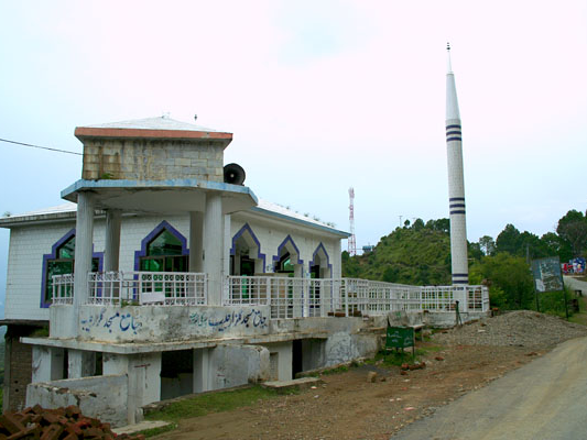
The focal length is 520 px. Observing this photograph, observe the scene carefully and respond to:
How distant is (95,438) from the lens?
596 centimetres

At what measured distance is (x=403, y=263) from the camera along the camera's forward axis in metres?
61.9

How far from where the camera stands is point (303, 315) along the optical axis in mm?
13287

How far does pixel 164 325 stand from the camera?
31.1ft

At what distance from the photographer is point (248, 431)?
22.3ft

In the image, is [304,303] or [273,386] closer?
[273,386]

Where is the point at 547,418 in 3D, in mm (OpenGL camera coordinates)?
(3304, -2582, -6716)

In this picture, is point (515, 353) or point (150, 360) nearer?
point (150, 360)

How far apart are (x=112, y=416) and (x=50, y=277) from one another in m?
11.6

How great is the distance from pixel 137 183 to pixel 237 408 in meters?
4.95

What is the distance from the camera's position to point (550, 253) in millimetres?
70535

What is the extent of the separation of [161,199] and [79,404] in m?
5.68

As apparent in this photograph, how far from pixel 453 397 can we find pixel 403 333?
3841 millimetres

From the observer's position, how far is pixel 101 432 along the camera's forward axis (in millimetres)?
6085

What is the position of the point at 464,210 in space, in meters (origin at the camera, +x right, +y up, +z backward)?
(8.14, 0.45, -24.70)

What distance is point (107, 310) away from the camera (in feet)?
31.4

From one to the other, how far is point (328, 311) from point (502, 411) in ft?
22.0

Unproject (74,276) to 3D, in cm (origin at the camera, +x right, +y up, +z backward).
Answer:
(-456, -118, -1087)

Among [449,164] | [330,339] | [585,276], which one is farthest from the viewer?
[585,276]

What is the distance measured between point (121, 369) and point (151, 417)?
1502 millimetres

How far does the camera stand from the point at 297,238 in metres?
19.5

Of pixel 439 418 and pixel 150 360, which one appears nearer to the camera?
pixel 439 418

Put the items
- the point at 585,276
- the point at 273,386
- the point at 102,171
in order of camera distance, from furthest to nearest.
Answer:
the point at 585,276 → the point at 102,171 → the point at 273,386
